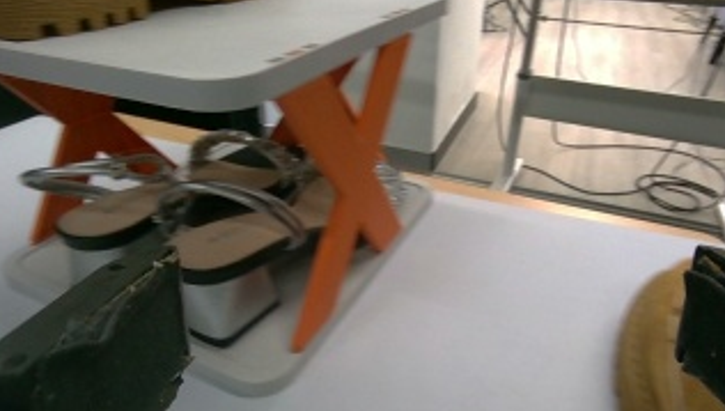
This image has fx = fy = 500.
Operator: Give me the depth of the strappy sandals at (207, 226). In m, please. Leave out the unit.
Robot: 0.310
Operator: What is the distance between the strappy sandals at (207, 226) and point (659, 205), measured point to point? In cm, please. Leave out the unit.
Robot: 177.1
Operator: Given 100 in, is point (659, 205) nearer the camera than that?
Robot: yes
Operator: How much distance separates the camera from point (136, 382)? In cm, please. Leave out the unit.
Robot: 7.3
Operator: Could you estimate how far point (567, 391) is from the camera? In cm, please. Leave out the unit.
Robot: 27.0
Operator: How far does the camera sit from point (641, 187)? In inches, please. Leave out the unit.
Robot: 70.8
